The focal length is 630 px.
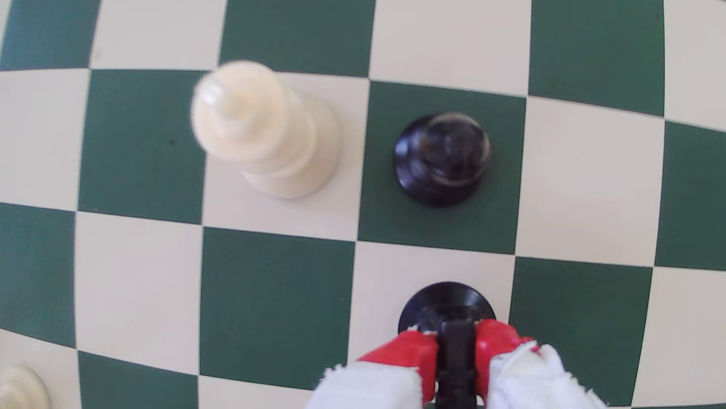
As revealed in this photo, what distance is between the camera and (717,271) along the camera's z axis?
5.57 inches

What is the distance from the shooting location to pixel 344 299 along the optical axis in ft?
0.47

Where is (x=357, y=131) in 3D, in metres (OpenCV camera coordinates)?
(-0.001, -0.017, 0.143)

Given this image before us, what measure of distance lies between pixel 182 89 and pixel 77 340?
0.237 ft

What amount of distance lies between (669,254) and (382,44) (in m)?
0.09

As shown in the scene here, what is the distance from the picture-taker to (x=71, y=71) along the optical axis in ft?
0.48

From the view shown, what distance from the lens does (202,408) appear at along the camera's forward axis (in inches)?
5.77

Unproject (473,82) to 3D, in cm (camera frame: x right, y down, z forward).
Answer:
(2.5, -2.9, 14.2)

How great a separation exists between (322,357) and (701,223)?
0.10m

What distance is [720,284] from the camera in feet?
0.47

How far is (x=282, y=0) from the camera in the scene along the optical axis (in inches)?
5.63

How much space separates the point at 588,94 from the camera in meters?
0.14

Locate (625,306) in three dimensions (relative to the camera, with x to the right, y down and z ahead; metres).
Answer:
(0.064, 0.025, 0.143)

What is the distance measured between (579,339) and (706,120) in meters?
0.07

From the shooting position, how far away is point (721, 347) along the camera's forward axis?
0.14 meters

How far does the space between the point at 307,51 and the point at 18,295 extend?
10.5 centimetres

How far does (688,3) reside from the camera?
14.0cm

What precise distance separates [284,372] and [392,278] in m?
0.04
